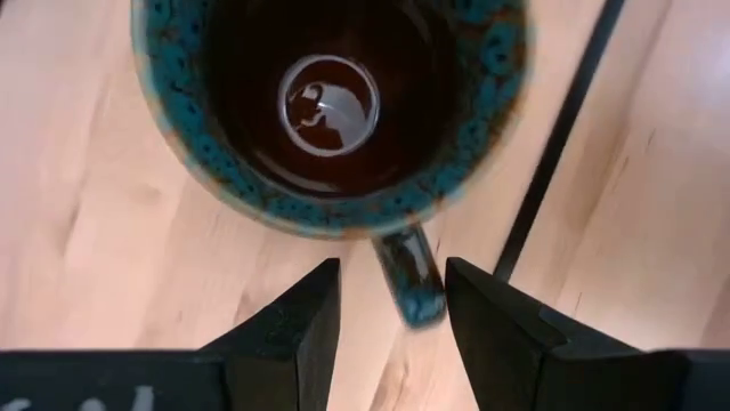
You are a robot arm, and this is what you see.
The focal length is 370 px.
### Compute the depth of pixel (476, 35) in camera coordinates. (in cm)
11.6 centimeters

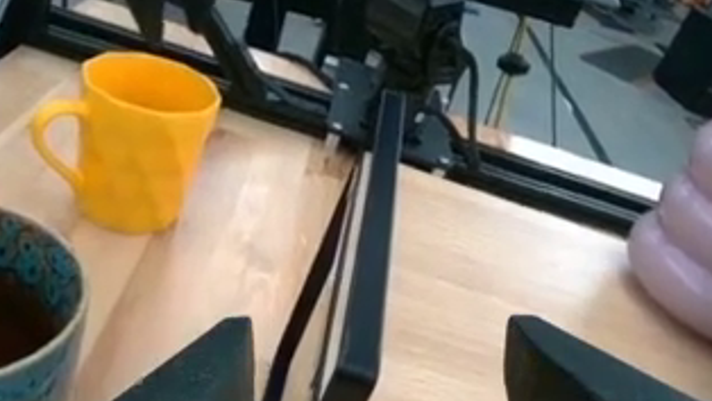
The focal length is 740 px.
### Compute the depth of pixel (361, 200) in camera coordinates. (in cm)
26.4 centimeters

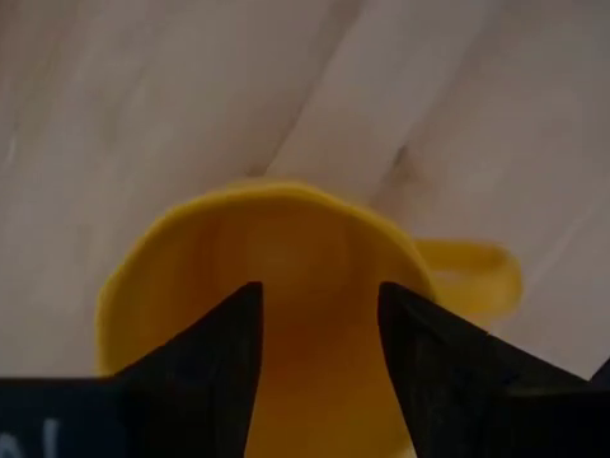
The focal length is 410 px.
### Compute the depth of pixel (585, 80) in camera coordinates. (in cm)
18.4 centimeters

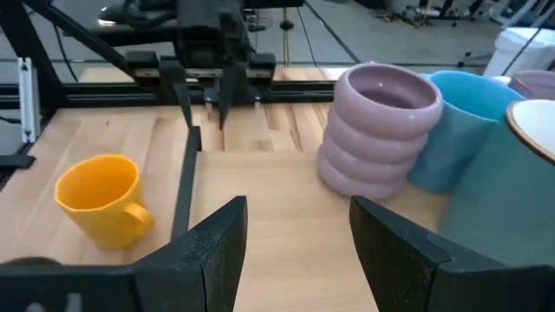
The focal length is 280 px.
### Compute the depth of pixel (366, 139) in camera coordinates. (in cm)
22.1 centimeters

